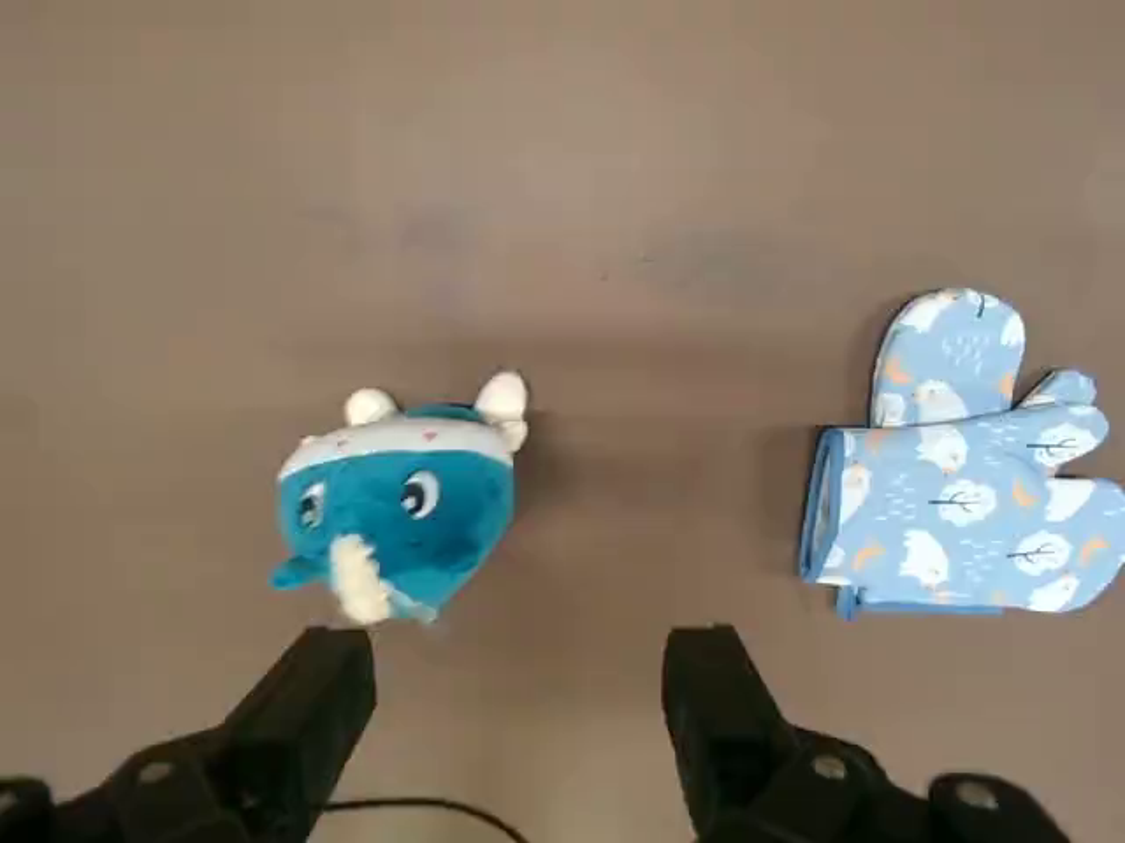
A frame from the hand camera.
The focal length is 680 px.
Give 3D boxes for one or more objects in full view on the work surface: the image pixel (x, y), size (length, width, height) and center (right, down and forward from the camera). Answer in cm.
- blue plush toy: [392, 510], [13.2, 10.6, 19.6], [-9.6, 3.7, 44.0] cm

